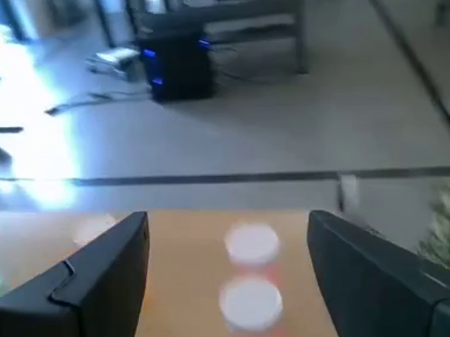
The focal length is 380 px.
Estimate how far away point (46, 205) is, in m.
2.093
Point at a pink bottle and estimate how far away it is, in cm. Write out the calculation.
Location: (250, 297)
Edges: (228, 326), (279, 323)
Apparent span = sqrt((279 - 228)^2 + (326 - 323)^2) = 51 px
Actual span ≈ 2.1 cm
Depth = focal length * actual span / apparent span = 380 * 2.1 / 51 = 15.6 cm
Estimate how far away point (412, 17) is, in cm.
338.1
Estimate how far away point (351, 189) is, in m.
1.761
